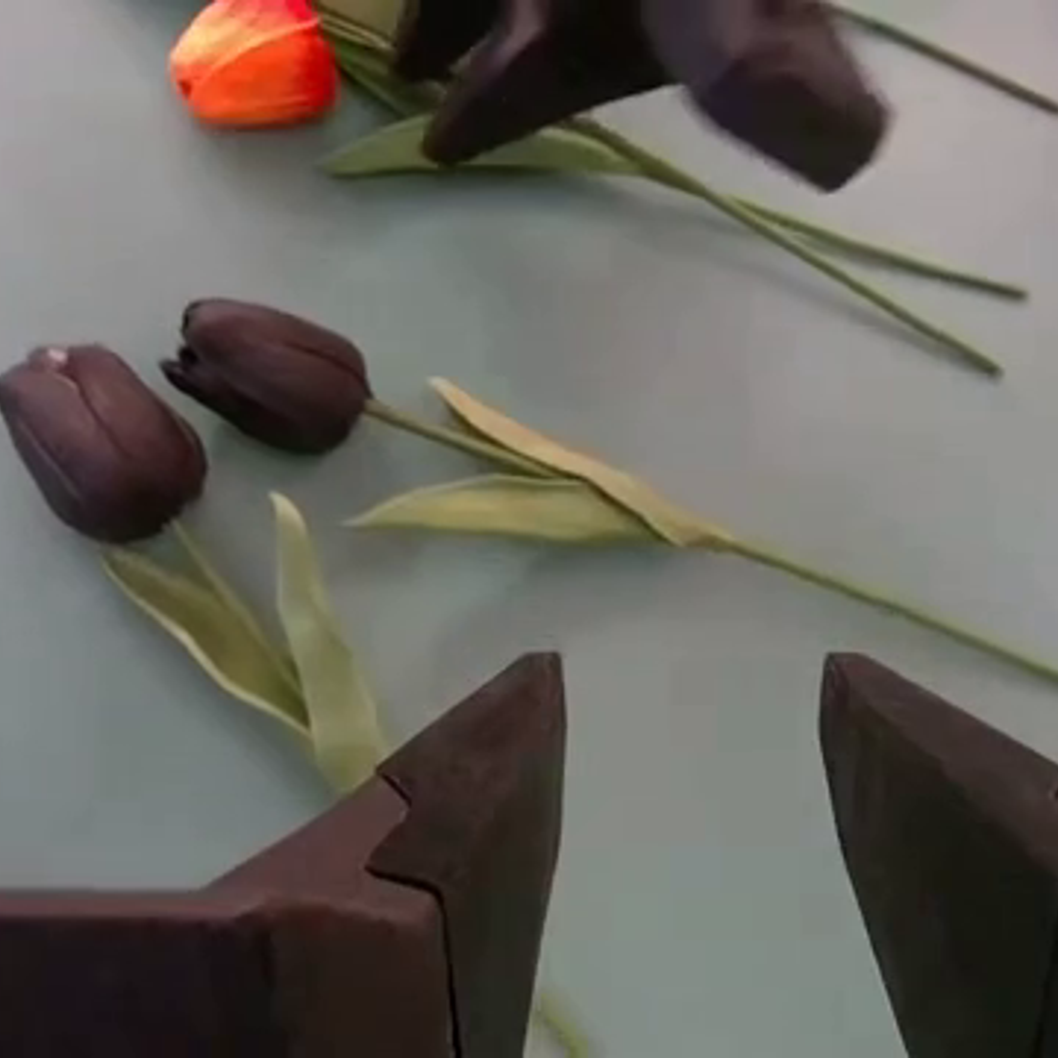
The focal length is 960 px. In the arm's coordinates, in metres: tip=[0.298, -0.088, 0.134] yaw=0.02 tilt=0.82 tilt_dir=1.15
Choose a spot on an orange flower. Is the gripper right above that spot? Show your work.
Orange flower: pixel (248, 63)
Spot straight below the gripper: (419, 815)
Gap right in the image ~ -0.066 m
Gap up in the image ~ 0.189 m
Image right, in the arm's axes = (cos(yaw), sin(yaw)) = (cos(0.02), sin(0.02)) = (1.000, 0.020)
Image up, in the arm's axes = (-sin(yaw), cos(yaw)) = (-0.020, 1.000)
Move = gap right * image right + gap up * image up = -0.066 * (1.000, 0.020) + 0.189 * (-0.020, 1.000) = (-0.070, 0.188) m
Goal = tip + move = (0.298, -0.088) + (-0.070, 0.188) = (0.228, 0.100) m
Distance to move = sqrt((-0.070)**2 + 0.188**2) = 0.201 m
Lined up (within 0.02 m)? 0.201 >= 0.02, so no
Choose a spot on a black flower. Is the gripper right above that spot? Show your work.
Black flower: pixel (113, 454)
Spot straight below the gripper: (419, 815)
Gap right in the image ~ -0.078 m
Gap up in the image ~ 0.068 m
Image right, in the arm's axes = (cos(yaw), sin(yaw)) = (cos(0.02), sin(0.02)) = (1.000, 0.020)
Image up, in the arm's axes = (-sin(yaw), cos(yaw)) = (-0.020, 1.000)
Move = gap right * image right + gap up * image up = -0.078 * (1.000, 0.020) + 0.068 * (-0.020, 1.000) = (-0.079, 0.066) m
Goal = tip + move = (0.298, -0.088) + (-0.079, 0.066) = (0.219, -0.022) m
Distance to move = sqrt((-0.079)**2 + 0.066**2) = 0.103 m
Lined up (within 0.02 m)? 0.103 >= 0.02, so no
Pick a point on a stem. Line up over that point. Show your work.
Stem: pixel (745, 548)
Spot straight below the gripper: (419, 815)
Gap right in the image ~ 0.090 m
Gap up in the image ~ 0.078 m
Image right, in the arm's axes = (cos(yaw), sin(yaw)) = (cos(0.02), sin(0.02)) = (1.000, 0.020)
Image up, in the arm's axes = (-sin(yaw), cos(yaw)) = (-0.020, 1.000)
Move = gap right * image right + gap up * image up = 0.090 * (1.000, 0.020) + 0.078 * (-0.020, 1.000) = (0.088, 0.080) m
Goal = tip + move = (0.298, -0.088) + (0.088, 0.080) = (0.386, -0.008) m
Distance to move = sqrt(0.088**2 + 0.080**2) = 0.119 m
Lined up already (within 0.02 m)? 0.119 >= 0.02, so no
